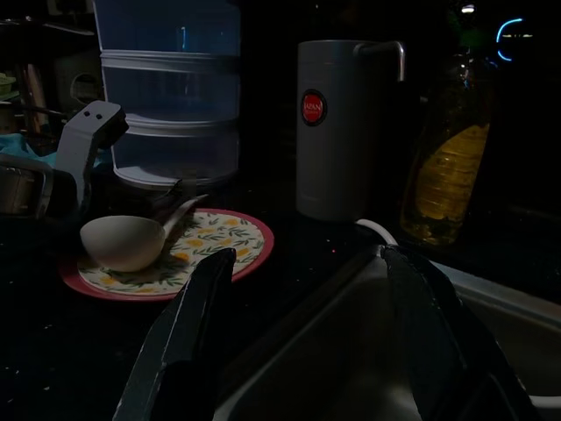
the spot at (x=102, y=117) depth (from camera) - 15 in.
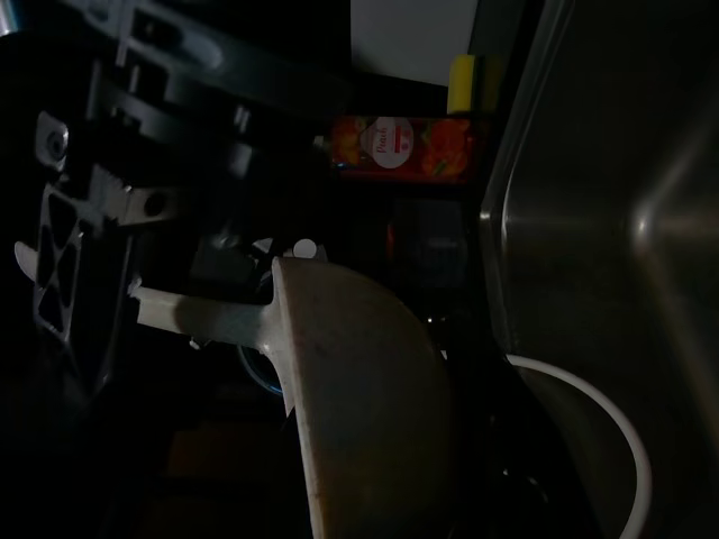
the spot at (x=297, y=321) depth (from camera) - 3 in.
